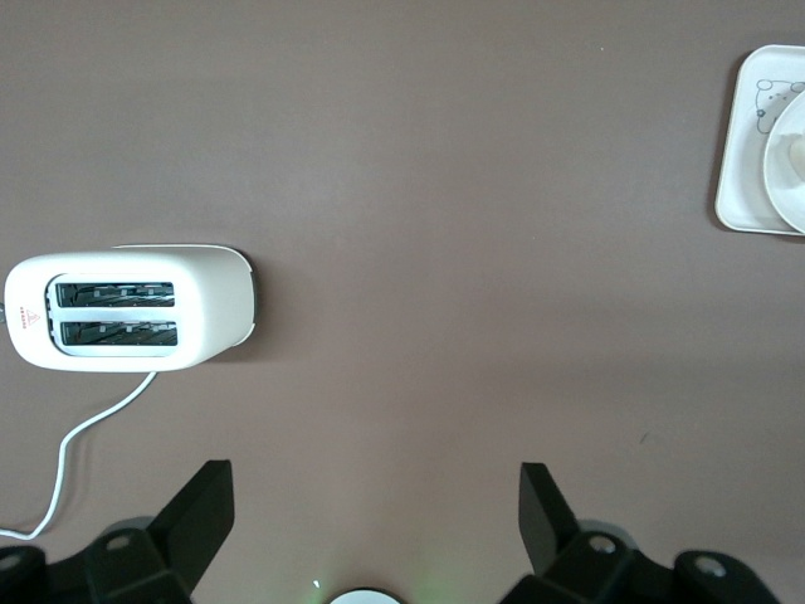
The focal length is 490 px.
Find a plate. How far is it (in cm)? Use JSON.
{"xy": [784, 183], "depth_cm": 61.0}
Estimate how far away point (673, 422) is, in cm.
66.5
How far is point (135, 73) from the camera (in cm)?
62.8
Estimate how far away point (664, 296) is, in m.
0.641
